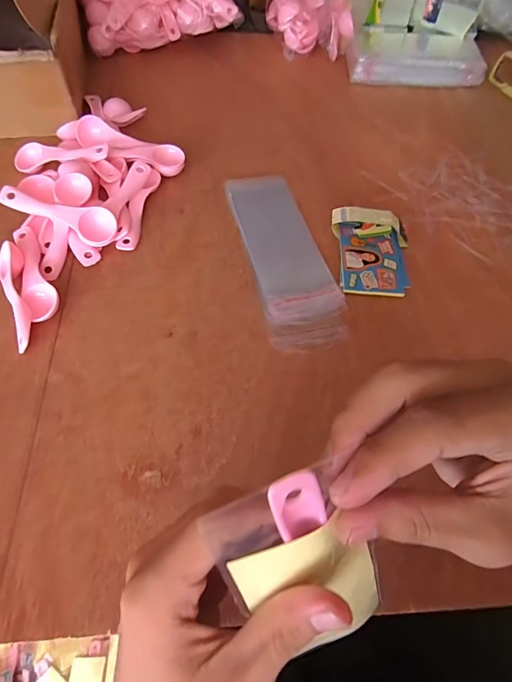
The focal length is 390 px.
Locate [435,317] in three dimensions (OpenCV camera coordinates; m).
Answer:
(0.175, -0.023, 0.376)

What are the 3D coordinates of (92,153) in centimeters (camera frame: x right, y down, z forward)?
(-17.6, -20.3, 41.7)

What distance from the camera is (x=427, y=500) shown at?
149 millimetres

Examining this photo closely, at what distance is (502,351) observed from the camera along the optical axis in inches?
14.11

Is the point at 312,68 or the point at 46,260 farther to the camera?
the point at 312,68

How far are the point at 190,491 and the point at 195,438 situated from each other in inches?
1.55

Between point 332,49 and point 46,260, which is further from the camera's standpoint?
point 332,49

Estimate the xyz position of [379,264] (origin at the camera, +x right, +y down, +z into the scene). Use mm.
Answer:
(125, -78, 392)

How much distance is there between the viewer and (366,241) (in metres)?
0.406

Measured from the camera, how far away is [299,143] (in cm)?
49.8

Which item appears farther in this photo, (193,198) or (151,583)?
(193,198)

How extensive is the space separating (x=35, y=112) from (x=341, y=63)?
1.484 feet

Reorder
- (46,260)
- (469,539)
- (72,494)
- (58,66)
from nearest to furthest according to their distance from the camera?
(469,539) → (72,494) → (46,260) → (58,66)

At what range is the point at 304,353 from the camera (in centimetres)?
34.4

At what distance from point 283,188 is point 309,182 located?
0.033 metres

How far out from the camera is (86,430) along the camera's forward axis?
300 mm

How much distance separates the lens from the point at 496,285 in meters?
0.396

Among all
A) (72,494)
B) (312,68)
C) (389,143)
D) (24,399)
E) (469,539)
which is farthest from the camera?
(312,68)

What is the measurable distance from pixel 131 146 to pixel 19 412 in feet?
1.026

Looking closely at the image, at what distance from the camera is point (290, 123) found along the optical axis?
52.4 cm

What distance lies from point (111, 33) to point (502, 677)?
94.5 cm

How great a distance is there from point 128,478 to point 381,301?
27.4cm

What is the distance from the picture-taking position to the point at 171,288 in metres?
0.369
